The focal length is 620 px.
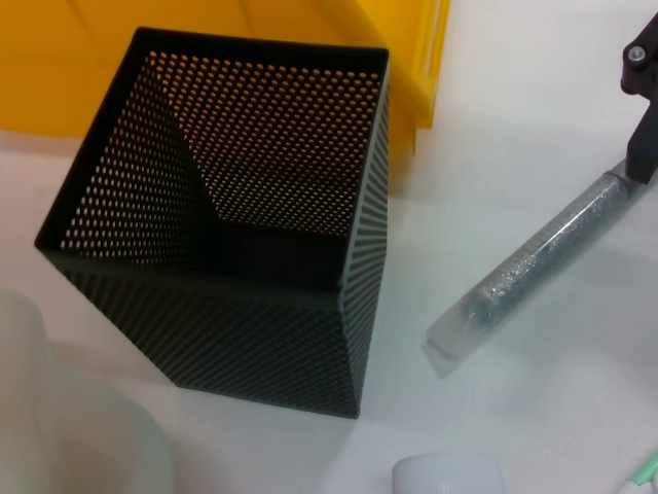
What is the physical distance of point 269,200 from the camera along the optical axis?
0.245 meters

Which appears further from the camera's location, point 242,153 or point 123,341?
point 123,341

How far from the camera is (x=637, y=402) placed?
0.224 metres

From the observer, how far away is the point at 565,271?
0.823ft

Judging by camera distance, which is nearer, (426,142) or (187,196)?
(187,196)

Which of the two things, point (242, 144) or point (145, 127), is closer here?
point (145, 127)

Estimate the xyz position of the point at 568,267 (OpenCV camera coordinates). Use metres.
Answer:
(0.098, 0.007, 0.252)

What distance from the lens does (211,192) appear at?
245 millimetres

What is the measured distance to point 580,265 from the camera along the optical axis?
25.2 centimetres

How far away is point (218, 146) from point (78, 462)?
4.38 inches

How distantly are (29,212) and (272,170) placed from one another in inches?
5.36

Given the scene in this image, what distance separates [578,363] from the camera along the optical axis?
233 mm

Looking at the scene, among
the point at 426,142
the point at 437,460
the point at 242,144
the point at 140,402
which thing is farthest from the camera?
the point at 426,142

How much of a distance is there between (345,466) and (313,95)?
0.129 meters

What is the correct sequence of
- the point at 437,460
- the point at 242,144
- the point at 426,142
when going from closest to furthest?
the point at 437,460 → the point at 242,144 → the point at 426,142

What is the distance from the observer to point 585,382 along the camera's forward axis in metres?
0.229

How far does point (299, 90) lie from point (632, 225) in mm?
156

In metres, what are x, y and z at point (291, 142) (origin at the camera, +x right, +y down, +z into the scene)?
(-0.010, -0.036, 0.209)

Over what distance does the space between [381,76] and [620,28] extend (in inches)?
8.18

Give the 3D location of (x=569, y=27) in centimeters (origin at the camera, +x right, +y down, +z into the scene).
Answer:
(12.3, -11.1, 31.5)

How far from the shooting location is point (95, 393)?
19.0 cm

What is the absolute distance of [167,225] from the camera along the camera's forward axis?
0.213m

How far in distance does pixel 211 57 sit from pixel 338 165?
57mm
